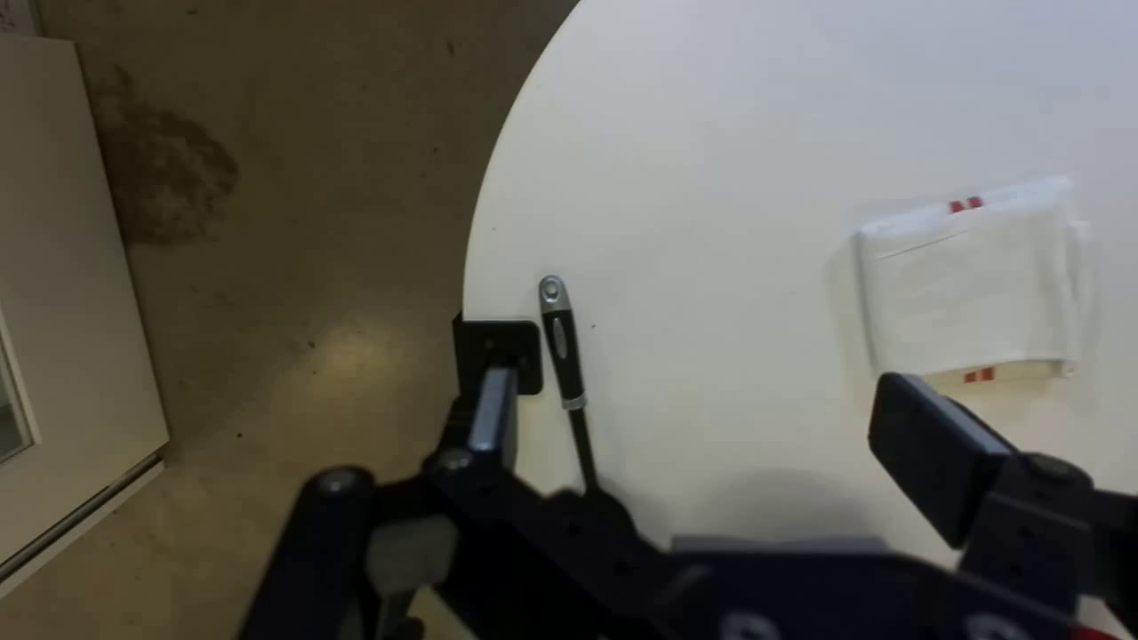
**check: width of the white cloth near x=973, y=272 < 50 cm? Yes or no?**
Yes.

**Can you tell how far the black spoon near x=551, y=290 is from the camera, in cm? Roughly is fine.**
It's 61 cm away.

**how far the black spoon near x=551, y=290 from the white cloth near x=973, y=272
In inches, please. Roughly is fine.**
They're about 15 in apart.

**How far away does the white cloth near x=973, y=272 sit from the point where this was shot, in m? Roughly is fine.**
I'd estimate 0.57 m.

